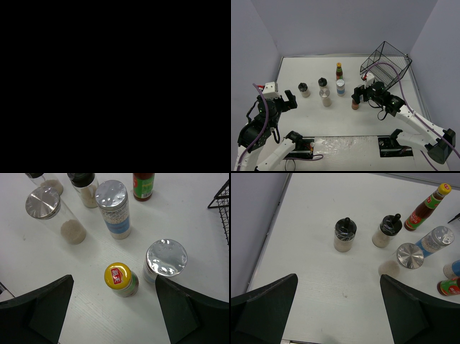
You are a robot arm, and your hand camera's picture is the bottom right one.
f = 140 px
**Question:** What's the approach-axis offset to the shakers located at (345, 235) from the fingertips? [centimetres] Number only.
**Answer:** 21.4

